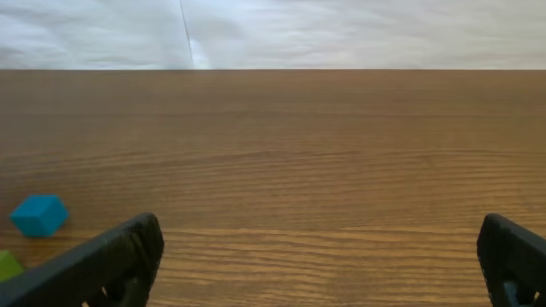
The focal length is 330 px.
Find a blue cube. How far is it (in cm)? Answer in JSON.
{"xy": [38, 216], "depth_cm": 29.2}
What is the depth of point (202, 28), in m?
0.59
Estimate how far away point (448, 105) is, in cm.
51.8
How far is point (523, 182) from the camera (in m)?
0.37
